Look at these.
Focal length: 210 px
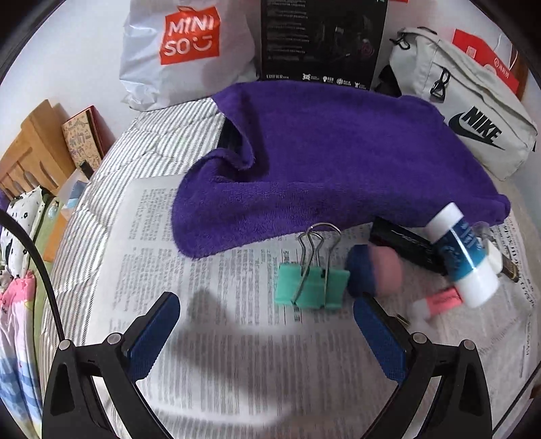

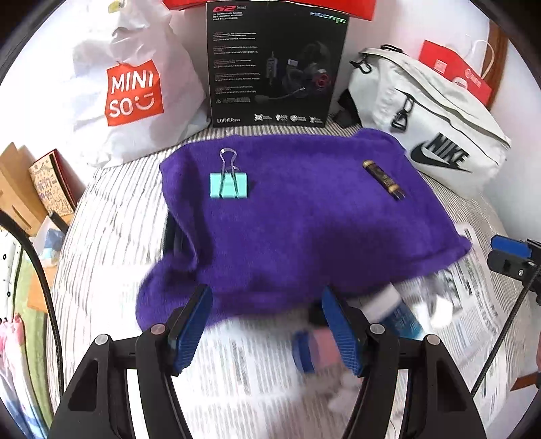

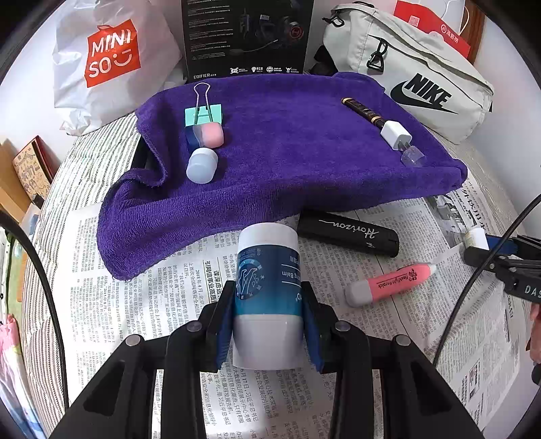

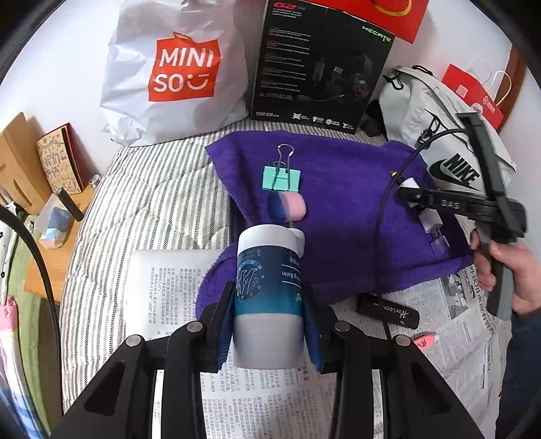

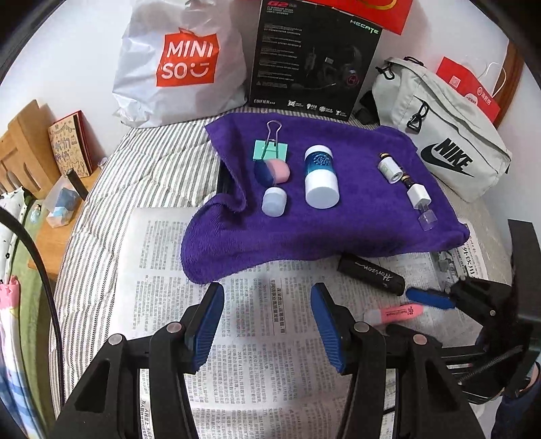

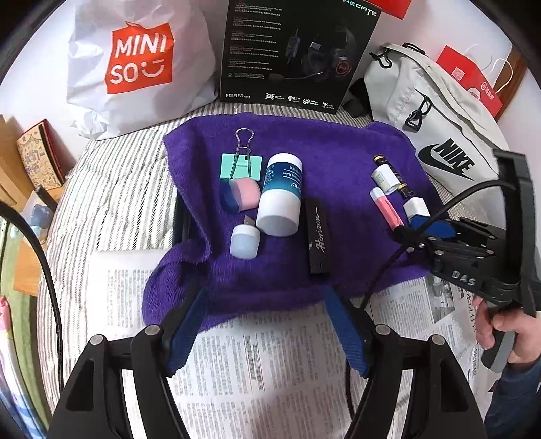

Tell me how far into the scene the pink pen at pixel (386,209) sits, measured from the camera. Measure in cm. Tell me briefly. About 21.7 centimeters from the camera.
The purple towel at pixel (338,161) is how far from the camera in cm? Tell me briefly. Somewhere near 25.3 centimeters.
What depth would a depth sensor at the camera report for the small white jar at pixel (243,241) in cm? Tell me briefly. Maybe 16.1 centimeters.
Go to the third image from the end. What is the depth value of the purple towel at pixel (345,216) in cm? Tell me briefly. Roughly 23.1 centimeters from the viewpoint.
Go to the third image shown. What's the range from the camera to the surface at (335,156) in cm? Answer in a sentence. I'd estimate 18.5 centimeters.
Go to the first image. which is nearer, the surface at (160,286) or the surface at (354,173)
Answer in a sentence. That would be the surface at (160,286).
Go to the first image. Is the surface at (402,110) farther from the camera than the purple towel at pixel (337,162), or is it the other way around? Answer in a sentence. The surface at (402,110) is the more distant one.
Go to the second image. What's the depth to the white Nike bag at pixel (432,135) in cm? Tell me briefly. Estimated at 23.6 centimeters.
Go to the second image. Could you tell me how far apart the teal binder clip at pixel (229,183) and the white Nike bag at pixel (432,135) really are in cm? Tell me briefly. Just about 33.8 centimeters.
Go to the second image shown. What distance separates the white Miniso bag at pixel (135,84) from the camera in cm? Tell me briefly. Approximately 16.3 centimeters.
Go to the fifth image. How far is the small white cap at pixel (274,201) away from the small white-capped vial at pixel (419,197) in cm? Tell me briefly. Around 21.6 centimeters.
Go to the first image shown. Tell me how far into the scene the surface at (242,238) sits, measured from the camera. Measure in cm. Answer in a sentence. I'd estimate 14.3 centimeters.
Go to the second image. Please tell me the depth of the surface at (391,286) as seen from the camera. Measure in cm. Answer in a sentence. It's 14.2 centimeters away.
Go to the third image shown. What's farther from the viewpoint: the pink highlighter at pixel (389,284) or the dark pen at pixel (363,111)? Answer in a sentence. I'd go with the dark pen.
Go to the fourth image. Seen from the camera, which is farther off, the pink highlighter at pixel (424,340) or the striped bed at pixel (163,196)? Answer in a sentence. The striped bed is the more distant one.
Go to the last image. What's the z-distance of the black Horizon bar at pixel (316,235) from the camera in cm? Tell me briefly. 18.4 centimeters.
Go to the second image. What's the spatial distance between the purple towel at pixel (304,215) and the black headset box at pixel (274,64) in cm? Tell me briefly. About 24.2 centimeters apart.
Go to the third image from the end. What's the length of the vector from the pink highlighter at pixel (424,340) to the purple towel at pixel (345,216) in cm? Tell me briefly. Looks like 17.4 centimeters.
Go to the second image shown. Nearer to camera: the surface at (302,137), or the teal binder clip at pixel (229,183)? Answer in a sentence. Pretty sure it's the teal binder clip at pixel (229,183).
